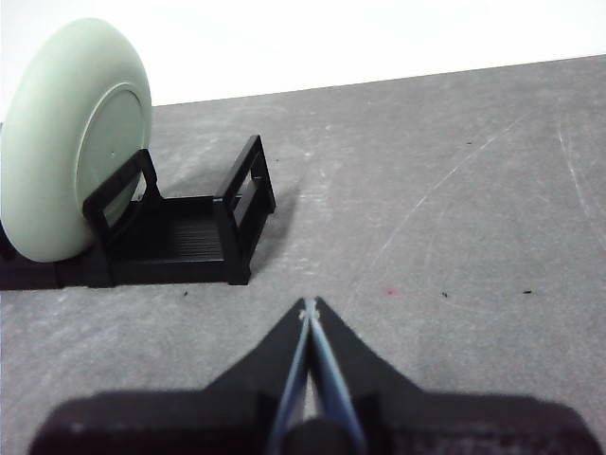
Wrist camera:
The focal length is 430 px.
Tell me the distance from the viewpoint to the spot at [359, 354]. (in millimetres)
93mm
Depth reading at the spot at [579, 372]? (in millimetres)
236mm
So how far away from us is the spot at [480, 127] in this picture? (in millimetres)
522mm
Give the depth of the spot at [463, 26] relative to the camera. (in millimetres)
693mm
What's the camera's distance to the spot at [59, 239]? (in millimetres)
318mm
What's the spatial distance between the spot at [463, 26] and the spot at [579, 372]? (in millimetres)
617mm
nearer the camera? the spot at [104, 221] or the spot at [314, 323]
The spot at [314, 323]
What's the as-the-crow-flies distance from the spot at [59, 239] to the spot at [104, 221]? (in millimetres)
38mm
